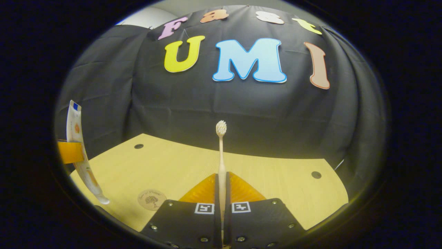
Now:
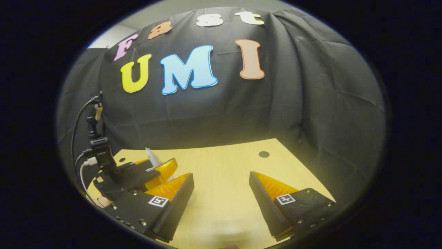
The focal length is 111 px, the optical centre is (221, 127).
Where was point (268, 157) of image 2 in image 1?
[319, 178]
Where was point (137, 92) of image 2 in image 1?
[181, 72]
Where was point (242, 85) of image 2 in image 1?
[310, 91]
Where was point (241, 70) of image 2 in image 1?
[311, 74]
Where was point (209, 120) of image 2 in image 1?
[265, 124]
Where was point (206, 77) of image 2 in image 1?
[273, 71]
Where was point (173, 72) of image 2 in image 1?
[231, 58]
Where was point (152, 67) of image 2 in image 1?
[204, 50]
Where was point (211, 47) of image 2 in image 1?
[279, 41]
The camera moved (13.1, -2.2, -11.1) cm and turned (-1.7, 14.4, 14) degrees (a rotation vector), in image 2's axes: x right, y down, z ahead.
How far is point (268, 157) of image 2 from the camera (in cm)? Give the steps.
In image 1: (319, 178)
Lens distortion: too large to triangulate
Depth ≈ 44.3 cm
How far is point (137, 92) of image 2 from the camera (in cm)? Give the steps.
In image 1: (181, 72)
Lens distortion: too large to triangulate
Depth ≈ 56.9 cm
